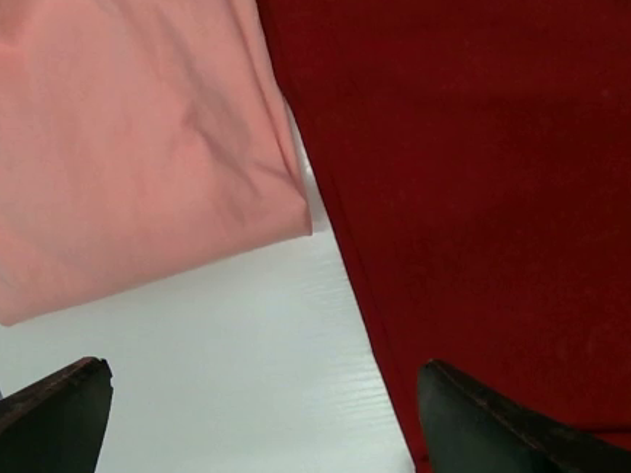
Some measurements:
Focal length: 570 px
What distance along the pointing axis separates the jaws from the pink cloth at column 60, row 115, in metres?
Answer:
The along-axis distance from the fingertips to the pink cloth works out to 0.155 m.
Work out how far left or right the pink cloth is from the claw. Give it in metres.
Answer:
Measured left/right from the fingertips, the pink cloth sits 0.098 m left.
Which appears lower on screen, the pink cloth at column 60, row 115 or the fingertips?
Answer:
In the photo, the fingertips appear lower than the pink cloth at column 60, row 115.
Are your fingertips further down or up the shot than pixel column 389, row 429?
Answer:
The fingertips are further up in the shot.
